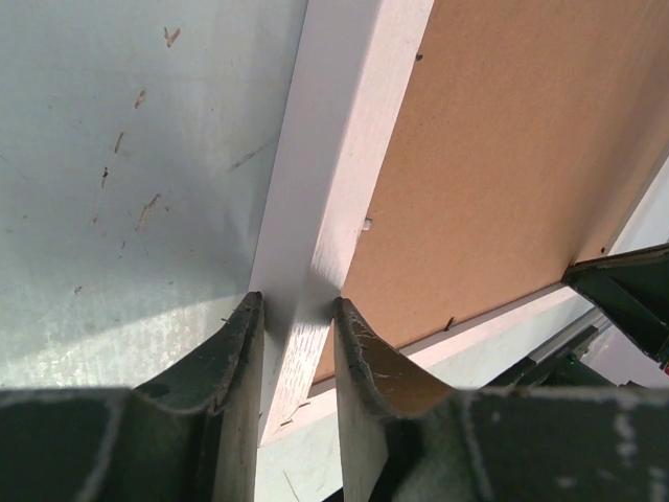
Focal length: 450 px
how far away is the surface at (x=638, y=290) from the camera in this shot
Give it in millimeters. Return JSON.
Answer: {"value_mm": 284}
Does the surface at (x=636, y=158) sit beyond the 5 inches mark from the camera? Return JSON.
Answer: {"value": true}
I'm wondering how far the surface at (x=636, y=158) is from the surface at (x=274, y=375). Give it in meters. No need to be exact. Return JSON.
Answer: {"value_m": 0.30}
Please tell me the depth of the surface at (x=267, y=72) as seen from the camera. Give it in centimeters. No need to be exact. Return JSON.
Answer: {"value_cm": 12}
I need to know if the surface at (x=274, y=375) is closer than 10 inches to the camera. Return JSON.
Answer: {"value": true}
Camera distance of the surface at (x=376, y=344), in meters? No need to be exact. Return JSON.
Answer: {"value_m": 0.10}
